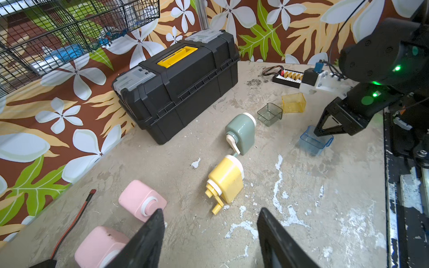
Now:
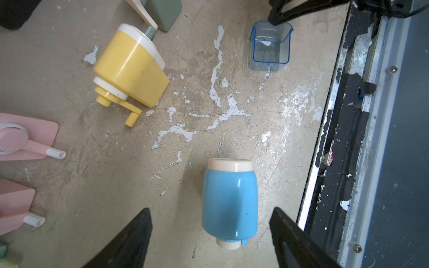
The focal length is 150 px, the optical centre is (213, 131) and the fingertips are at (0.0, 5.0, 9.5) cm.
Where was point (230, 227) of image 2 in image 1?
out of view
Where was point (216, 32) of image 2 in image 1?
[277, 158]
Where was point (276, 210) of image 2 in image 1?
out of view
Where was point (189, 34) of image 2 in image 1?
[258, 158]
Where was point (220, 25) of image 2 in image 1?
[280, 155]
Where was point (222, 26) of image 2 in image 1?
[281, 155]
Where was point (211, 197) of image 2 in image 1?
out of view
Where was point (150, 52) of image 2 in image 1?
[240, 170]
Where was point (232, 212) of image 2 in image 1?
out of view
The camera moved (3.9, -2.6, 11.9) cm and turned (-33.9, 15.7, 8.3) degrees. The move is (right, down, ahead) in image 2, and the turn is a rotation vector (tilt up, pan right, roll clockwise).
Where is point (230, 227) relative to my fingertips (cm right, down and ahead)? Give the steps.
Match in image 1: out of view, so can't triangulate
Depth ~ 13.1 cm
Right of the camera ~ 1.5 cm
Down from the camera ~ 7.8 cm
Offset = (right, down, depth) - fingertips = (1.5, 7.8, 13.1) - (0.0, 5.0, 9.5) = (1.5, 2.8, 3.6) cm
Between the fingers? no
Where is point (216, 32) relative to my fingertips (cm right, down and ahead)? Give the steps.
Match in image 1: (277, 158)
Lens distortion: small, but non-square pixels can throw off triangulation
Depth ~ 24.7 cm
Right of the camera ~ 0.6 cm
Down from the camera ~ -15.3 cm
Offset = (right, down, depth) - fingertips = (0.6, -15.3, 24.7) - (0.0, 5.0, 9.5) = (0.6, -20.3, 15.2) cm
Between the fingers? no
